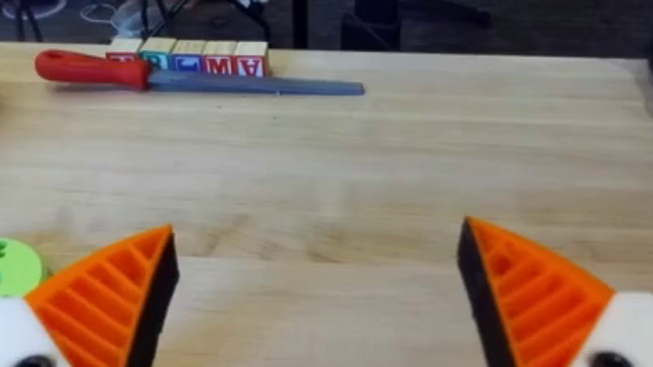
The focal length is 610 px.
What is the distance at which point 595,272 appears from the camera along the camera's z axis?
0.408 meters

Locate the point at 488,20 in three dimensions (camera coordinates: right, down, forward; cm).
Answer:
(76.3, -77.0, 295.2)

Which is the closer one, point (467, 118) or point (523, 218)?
point (523, 218)

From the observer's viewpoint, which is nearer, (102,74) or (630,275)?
(630,275)

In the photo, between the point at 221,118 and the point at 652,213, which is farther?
the point at 221,118

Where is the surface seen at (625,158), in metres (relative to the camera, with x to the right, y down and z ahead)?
(0.245, -0.020, 0.511)

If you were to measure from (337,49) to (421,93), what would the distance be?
7.132 ft

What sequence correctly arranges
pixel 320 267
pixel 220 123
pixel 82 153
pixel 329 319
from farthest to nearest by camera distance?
pixel 220 123, pixel 82 153, pixel 320 267, pixel 329 319

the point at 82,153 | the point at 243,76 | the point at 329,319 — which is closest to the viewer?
the point at 329,319

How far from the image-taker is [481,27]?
2.929m

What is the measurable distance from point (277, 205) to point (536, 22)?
2838 mm

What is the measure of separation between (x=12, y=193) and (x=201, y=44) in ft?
0.779

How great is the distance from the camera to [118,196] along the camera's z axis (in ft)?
1.493

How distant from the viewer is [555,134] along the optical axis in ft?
1.767

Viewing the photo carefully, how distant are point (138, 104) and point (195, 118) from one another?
0.061 meters

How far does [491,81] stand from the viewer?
2.005 ft

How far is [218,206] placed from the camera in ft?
1.468

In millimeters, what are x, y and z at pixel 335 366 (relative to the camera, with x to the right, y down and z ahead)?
(5, 102, 341)

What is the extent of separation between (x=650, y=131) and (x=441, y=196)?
0.716 ft

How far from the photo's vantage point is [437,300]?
0.382 meters

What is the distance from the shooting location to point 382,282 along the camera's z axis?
0.393m

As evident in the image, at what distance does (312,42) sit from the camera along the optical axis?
2749mm

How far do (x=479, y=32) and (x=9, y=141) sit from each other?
264.4 centimetres
